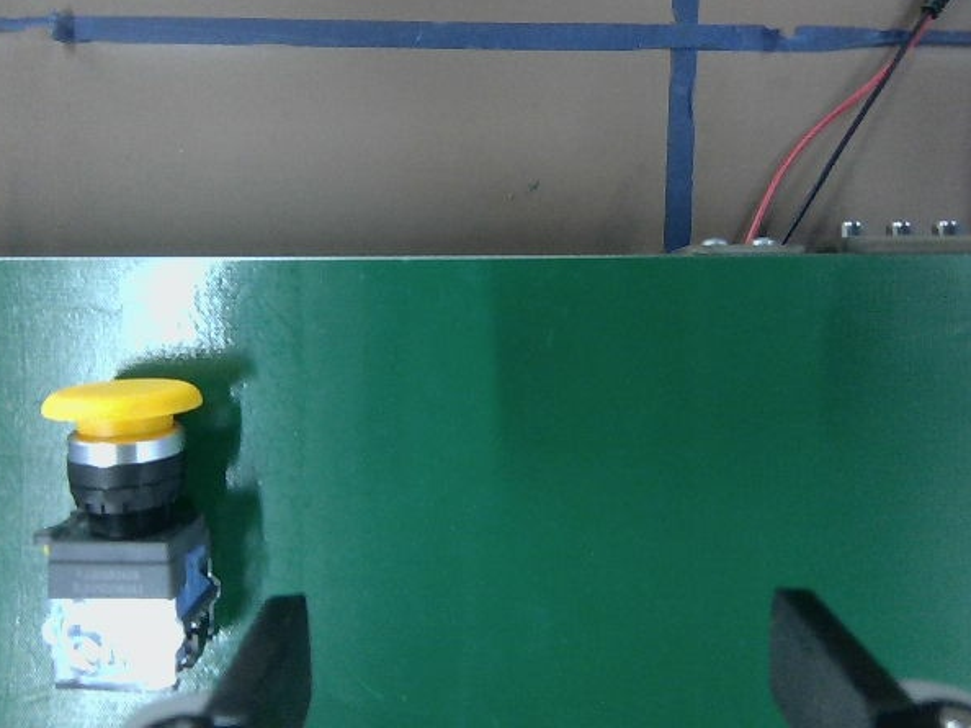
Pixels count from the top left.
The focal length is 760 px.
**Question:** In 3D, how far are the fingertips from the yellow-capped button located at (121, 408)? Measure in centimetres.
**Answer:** about 12.4 centimetres

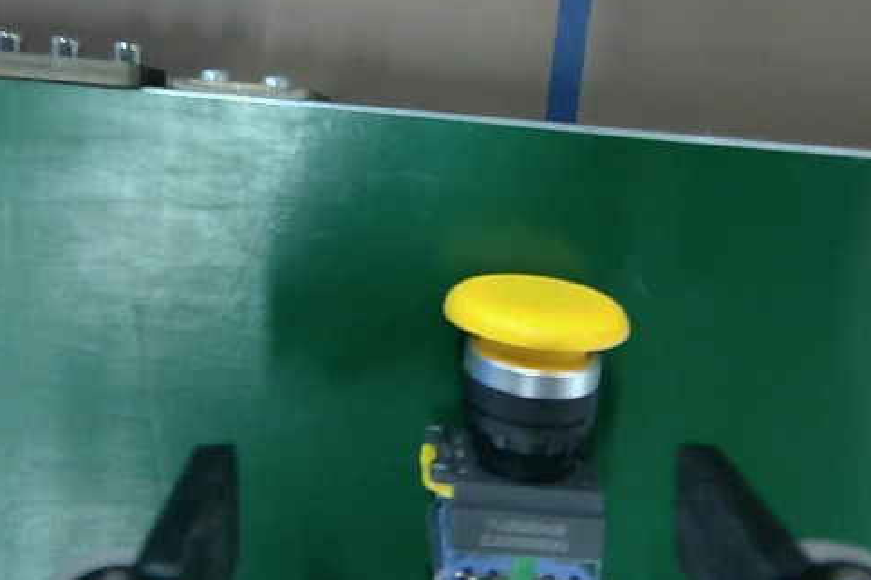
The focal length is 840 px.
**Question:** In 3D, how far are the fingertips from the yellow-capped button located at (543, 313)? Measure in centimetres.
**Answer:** about 4.3 centimetres

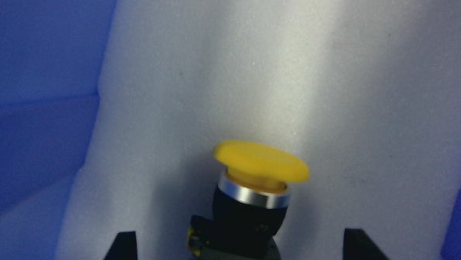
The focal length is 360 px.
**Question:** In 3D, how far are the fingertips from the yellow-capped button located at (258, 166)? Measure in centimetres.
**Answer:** about 3.6 centimetres

